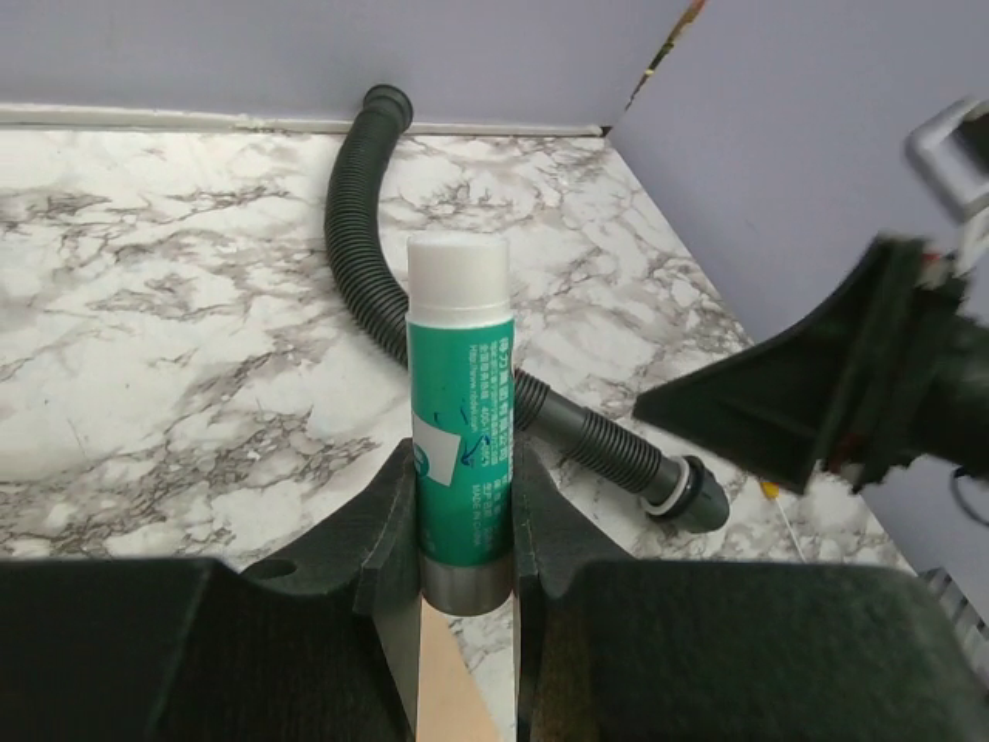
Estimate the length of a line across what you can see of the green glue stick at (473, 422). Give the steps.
Real size ≈ 1.8 cm
Edge pixels: (414, 424), (512, 422)
Apparent size = √((512 − 414)² + (424 − 422)²) = 98 px
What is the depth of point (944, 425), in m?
0.227
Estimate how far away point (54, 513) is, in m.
0.345
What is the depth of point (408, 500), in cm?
10.5
